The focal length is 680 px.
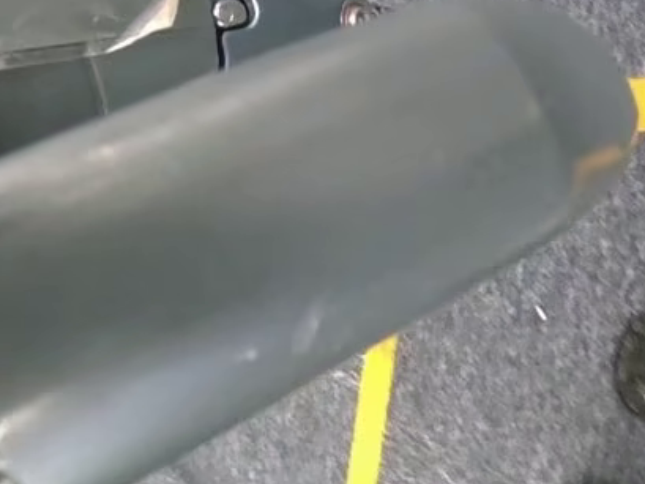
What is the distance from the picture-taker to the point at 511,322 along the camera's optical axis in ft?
1.696

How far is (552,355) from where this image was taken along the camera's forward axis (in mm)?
498

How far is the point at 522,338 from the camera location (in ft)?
1.679

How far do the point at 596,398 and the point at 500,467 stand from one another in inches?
4.22

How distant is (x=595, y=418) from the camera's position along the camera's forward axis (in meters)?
0.482

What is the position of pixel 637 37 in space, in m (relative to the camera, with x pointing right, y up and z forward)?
(0.199, 0.129, 0.429)

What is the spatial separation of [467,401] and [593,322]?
13.0 cm

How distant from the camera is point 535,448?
1.698ft

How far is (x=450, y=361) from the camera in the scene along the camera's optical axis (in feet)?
1.834

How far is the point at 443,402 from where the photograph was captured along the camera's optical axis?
57.0 cm

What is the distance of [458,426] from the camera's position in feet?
1.848

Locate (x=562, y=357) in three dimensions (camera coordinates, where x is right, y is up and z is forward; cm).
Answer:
(17.6, -8.4, 49.3)

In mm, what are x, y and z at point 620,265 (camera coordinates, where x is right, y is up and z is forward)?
(201, -16, 455)

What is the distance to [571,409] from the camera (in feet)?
1.619
